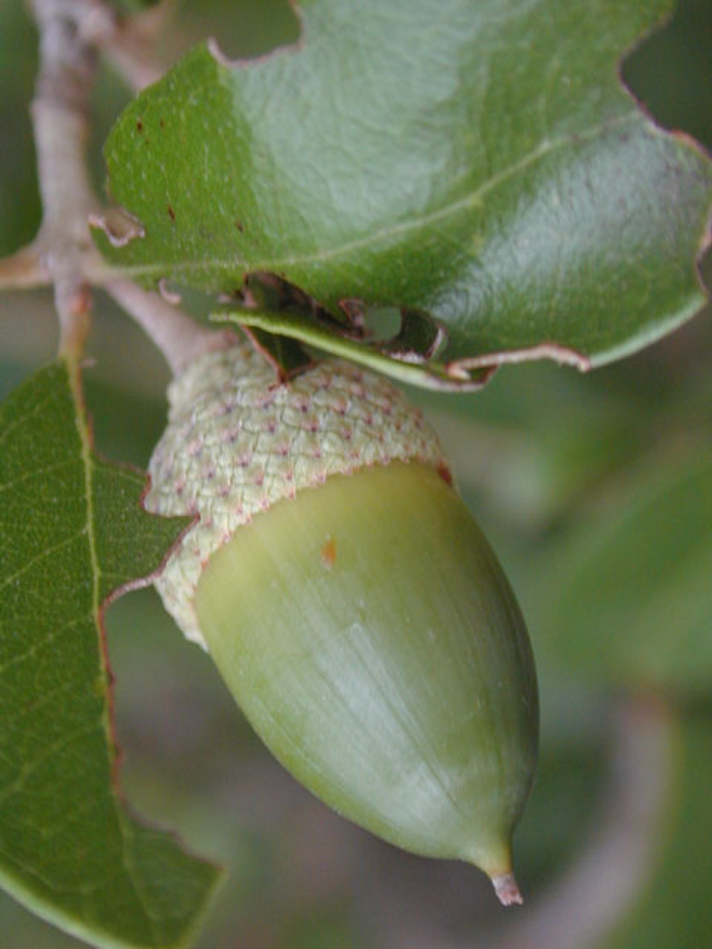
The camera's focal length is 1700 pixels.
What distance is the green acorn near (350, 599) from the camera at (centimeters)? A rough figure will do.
8 centimeters
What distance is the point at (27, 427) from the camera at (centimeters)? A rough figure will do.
9 centimeters
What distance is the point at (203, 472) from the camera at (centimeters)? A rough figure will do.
8 centimeters
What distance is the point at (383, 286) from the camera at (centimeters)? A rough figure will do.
8 centimeters
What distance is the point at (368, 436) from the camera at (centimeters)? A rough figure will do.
8 centimeters
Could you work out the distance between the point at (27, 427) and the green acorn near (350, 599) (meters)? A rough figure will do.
0.02 meters
